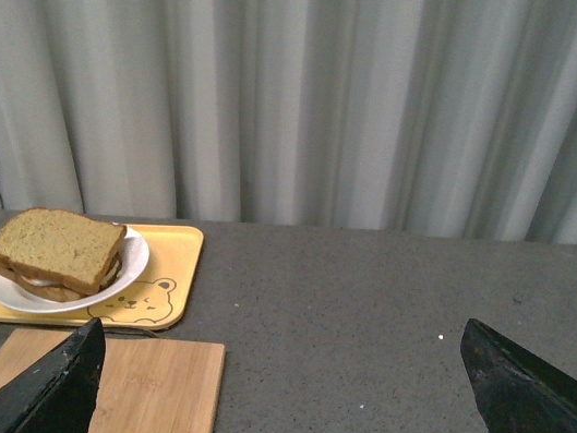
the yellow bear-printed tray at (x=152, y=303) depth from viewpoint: 549 mm
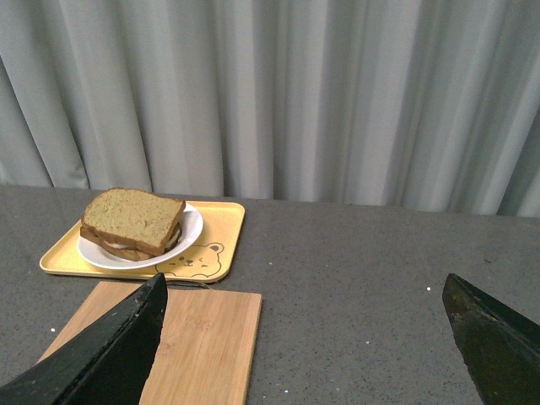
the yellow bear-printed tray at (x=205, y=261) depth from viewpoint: 549 mm
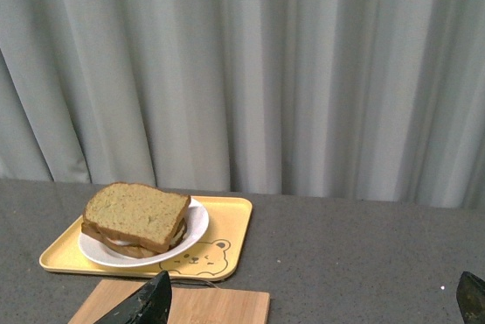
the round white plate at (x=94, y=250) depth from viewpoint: 522 mm
